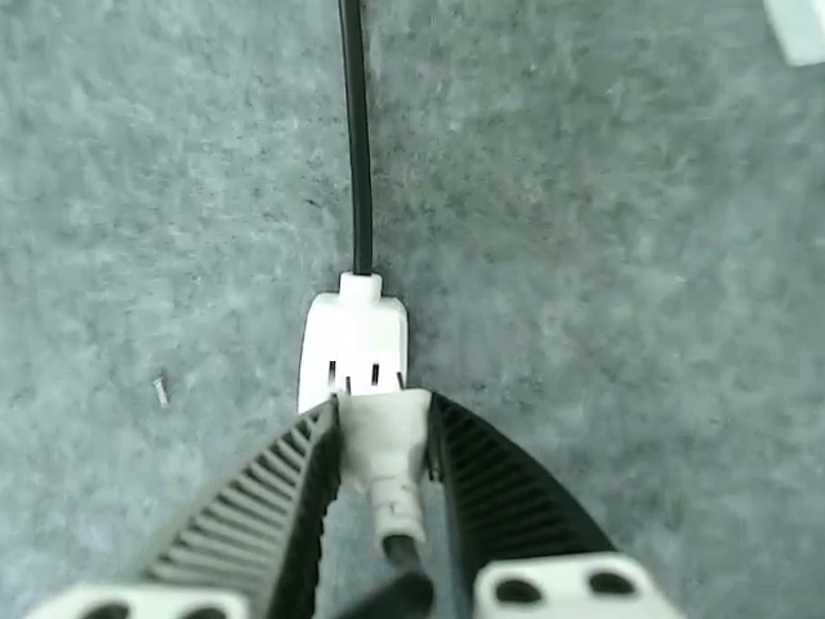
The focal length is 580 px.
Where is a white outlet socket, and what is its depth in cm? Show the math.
Location: (356, 329)
Endpoints: (303, 341), (406, 347)
Size in the image = sqrt((406 - 303)**2 + (347 - 341)**2) = 103 px
Actual size ~ 2.9 cm
Depth = focal length * actual size / size in the image = 580 * 2.9 / 103 = 16.3 cm
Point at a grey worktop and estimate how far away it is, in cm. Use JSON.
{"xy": [619, 258], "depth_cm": 17.9}
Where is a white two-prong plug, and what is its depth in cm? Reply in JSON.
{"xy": [383, 445], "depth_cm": 12.3}
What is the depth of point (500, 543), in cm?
7.9
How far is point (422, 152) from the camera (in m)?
0.168
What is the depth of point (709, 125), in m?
0.171
